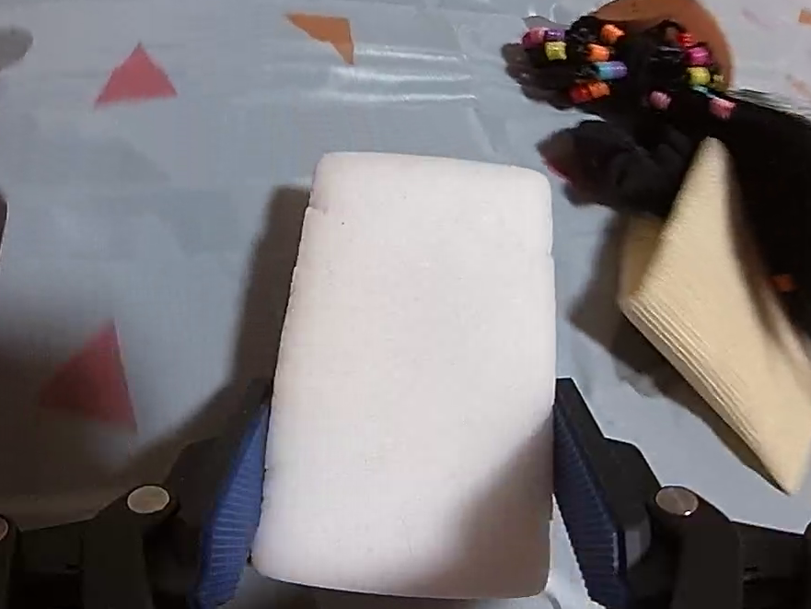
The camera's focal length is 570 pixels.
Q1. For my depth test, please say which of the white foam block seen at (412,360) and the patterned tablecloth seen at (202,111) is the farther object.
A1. The patterned tablecloth.

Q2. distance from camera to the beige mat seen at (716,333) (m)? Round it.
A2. 0.15 m.

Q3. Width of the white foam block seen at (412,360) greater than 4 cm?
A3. Yes.

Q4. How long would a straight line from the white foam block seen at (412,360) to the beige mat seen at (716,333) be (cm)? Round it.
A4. 10 cm.

